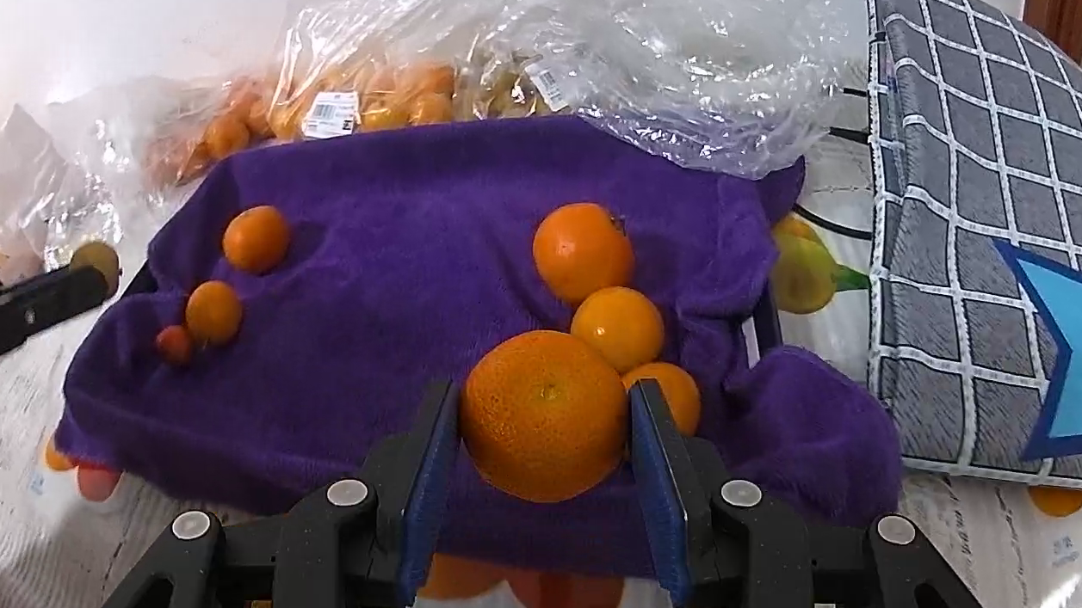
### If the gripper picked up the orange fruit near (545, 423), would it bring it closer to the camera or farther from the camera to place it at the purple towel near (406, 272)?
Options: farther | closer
farther

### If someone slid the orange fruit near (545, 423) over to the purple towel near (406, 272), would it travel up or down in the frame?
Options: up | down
up

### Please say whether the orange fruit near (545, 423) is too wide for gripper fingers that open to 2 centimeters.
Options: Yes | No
Yes

